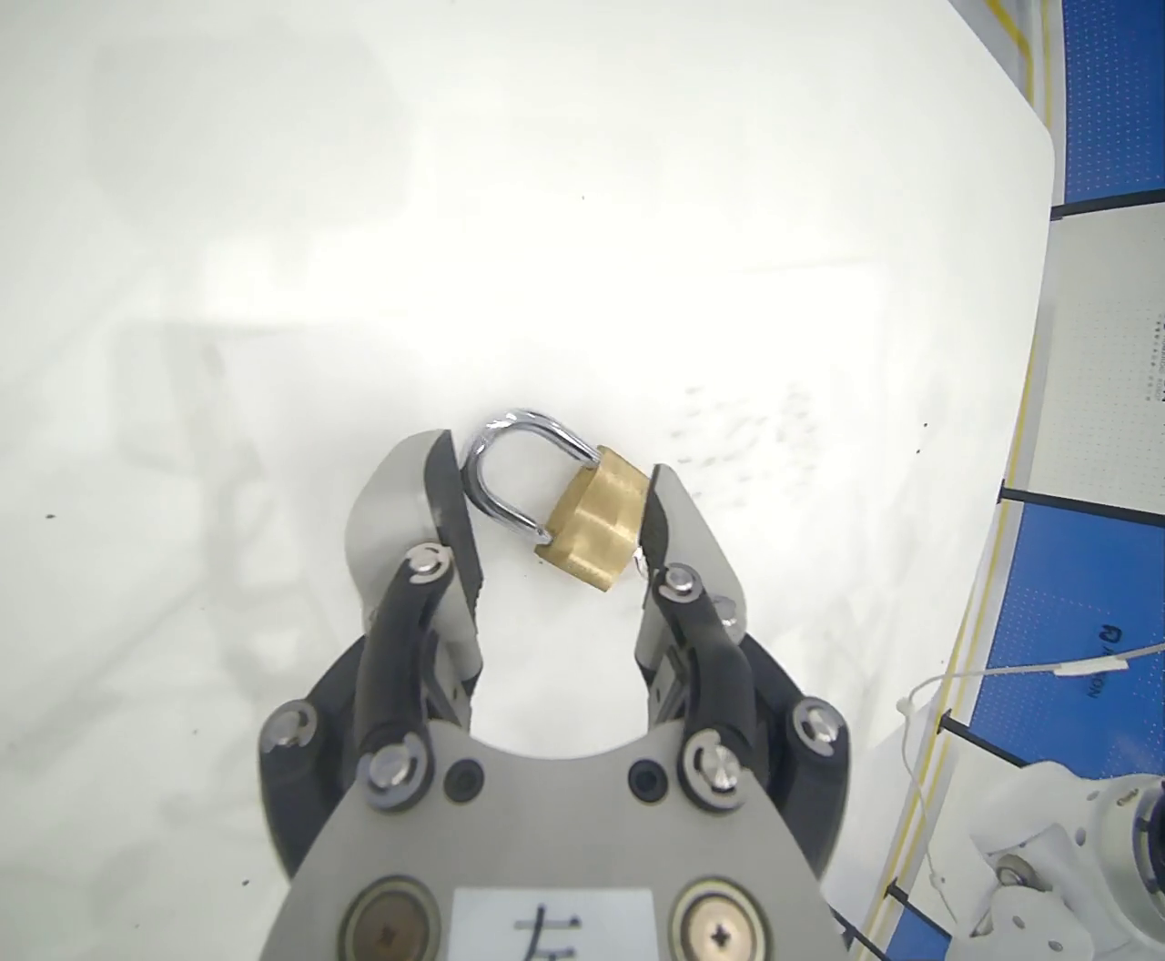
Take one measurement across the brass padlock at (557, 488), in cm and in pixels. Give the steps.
Actual span ≈ 3.8 cm
Edge pixels: (529, 537), (584, 442)
Span in the image = √((584 − 529)² + (537 − 442)²) = 110 px
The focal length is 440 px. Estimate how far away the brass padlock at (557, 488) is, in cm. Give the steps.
Depth = focal length × actual span / span in the image = 440 × 3.8 / 110 = 15.2 cm
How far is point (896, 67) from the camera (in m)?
0.203
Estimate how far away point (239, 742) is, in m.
0.128
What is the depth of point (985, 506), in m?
0.412
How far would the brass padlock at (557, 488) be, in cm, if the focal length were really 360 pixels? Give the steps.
Depth = focal length × actual span / span in the image = 360 × 3.8 / 110 = 12.4 cm
